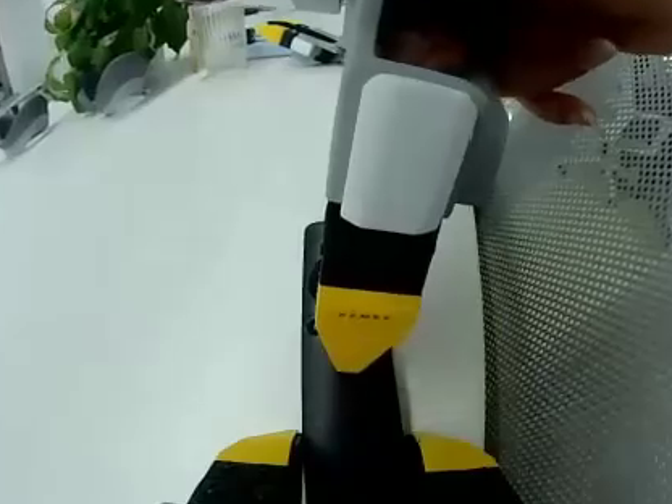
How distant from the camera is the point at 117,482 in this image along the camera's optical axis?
10.2 cm

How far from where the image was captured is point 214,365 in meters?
0.14

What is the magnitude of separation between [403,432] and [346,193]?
99mm

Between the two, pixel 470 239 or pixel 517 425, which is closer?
pixel 517 425

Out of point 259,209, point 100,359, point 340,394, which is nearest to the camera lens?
point 340,394

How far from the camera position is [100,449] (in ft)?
0.36

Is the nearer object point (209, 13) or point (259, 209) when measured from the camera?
point (259, 209)

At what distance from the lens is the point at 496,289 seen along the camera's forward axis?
174 millimetres

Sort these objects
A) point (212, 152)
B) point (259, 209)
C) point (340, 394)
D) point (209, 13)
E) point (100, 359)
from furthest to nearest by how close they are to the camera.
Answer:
point (209, 13) > point (212, 152) > point (259, 209) > point (100, 359) > point (340, 394)

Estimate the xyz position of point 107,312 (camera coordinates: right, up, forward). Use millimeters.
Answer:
(-136, -34, 167)

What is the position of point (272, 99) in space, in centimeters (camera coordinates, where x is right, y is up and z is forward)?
(-7.5, 17.5, 36.0)

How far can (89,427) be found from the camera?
0.389ft

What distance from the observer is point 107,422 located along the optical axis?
0.398ft

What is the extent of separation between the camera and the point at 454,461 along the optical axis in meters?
0.08

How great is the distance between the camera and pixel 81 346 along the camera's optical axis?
0.15 m

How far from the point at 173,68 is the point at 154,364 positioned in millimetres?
622

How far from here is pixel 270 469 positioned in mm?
74

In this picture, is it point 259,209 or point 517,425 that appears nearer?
point 517,425

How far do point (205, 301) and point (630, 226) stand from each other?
0.670 ft

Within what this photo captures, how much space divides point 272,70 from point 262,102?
0.14m

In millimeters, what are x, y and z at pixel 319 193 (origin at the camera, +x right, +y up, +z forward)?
(-12, 39, 227)

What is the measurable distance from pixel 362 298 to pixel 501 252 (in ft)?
0.44

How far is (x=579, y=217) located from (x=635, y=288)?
49mm
